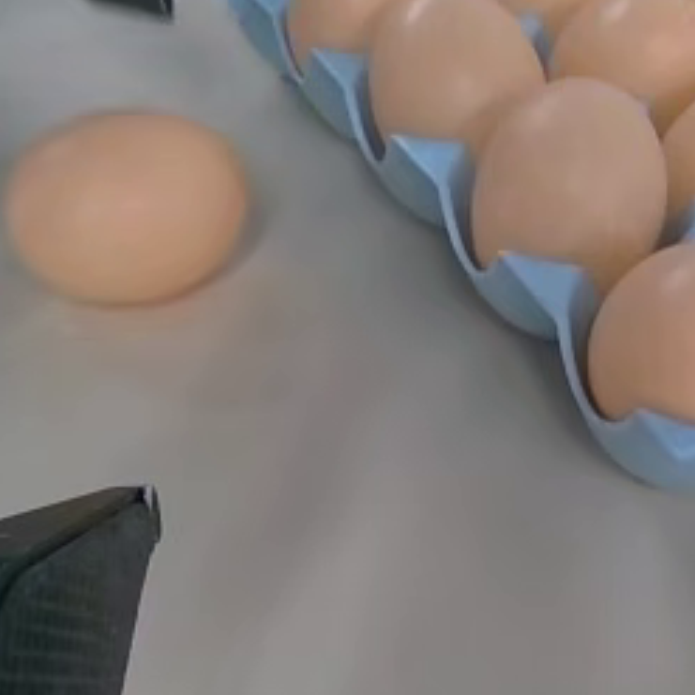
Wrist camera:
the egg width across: 51 mm
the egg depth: 233 mm
